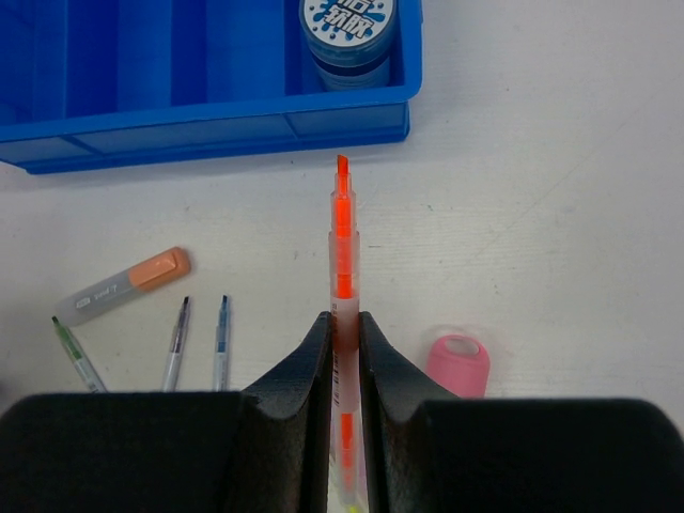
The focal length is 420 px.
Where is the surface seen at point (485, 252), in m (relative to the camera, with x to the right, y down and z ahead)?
(0.103, -0.008, 0.320)

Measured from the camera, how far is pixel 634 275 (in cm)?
30.6

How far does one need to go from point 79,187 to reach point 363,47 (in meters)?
0.27

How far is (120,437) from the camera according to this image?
0.104 ft

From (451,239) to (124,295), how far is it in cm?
26.4

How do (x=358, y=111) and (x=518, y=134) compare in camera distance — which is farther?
(x=518, y=134)

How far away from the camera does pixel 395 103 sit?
0.838 ft

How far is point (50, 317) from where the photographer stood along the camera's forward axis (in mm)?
355

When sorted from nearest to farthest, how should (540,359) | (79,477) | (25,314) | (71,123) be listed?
1. (79,477)
2. (71,123)
3. (540,359)
4. (25,314)

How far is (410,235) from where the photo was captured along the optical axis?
12.87 inches

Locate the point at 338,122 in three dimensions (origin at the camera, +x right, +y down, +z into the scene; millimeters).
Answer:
(-9, -99, 296)

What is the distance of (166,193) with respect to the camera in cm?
35.3

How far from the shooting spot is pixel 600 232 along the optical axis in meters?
0.31

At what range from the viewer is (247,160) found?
0.35 metres

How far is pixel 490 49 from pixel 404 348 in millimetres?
246

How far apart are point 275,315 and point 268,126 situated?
0.469 ft

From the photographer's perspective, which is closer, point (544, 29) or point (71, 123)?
point (71, 123)
